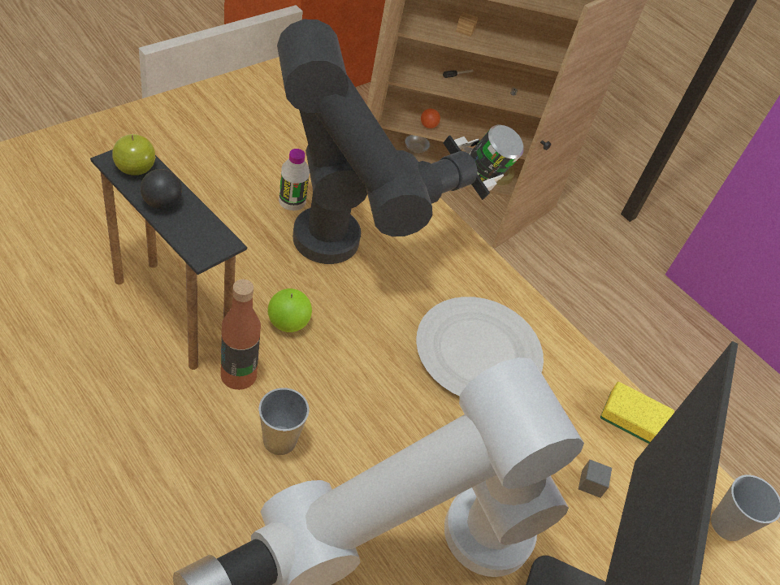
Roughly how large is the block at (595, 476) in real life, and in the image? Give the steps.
Real span ≈ 5.3 cm
Edges: (589, 493), (601, 463)
Span in pixels = sqrt((601 - 589)^2 + (493 - 463)^2) = 32 px
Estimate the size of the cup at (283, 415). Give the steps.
Real span ≈ 10.6 cm
Edges: (283, 387), (283, 454)
Span in pixels = 454 - 387 = 67 px
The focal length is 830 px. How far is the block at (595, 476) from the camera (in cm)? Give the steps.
Distance from the camera = focal length * real span / span in pixels = 830 * 5.3 / 32 = 137.5 cm
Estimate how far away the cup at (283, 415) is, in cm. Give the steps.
Distance from the camera = focal length * real span / span in pixels = 830 * 10.6 / 67 = 131.3 cm
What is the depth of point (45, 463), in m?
1.245
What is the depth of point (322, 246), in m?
1.571
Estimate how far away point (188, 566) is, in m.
1.060
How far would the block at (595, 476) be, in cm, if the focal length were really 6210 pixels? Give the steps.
Distance from the camera = focal length * real span / span in pixels = 6210 * 5.3 / 32 = 1028.5 cm
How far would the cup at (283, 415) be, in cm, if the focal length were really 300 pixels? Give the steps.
Distance from the camera = focal length * real span / span in pixels = 300 * 10.6 / 67 = 47.5 cm
